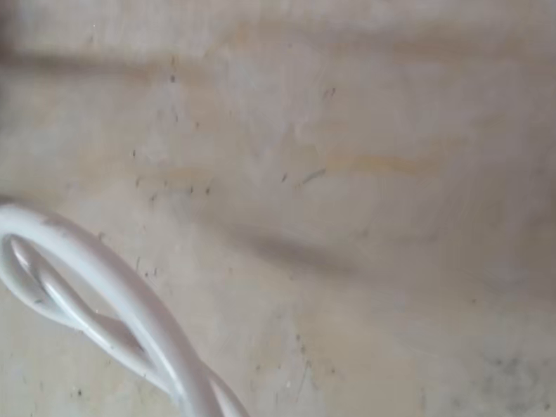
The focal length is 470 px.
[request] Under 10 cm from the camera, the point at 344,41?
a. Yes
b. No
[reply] b.
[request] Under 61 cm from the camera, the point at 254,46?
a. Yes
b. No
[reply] a.
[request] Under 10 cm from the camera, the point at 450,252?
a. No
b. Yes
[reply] a.
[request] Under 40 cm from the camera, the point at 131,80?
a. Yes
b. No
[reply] a.
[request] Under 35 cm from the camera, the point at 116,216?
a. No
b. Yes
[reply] b.
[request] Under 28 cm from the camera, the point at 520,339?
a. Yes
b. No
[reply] a.
